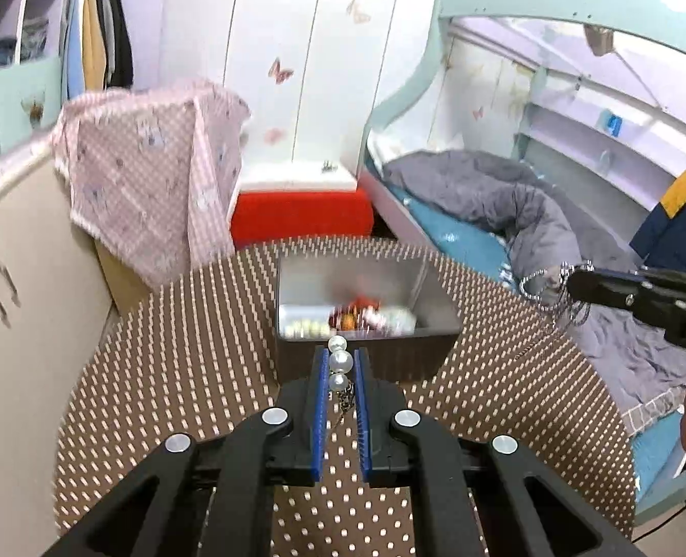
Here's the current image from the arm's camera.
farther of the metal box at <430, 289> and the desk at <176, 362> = The metal box
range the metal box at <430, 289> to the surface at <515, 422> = 15 centimetres
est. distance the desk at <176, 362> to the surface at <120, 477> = 11 centimetres
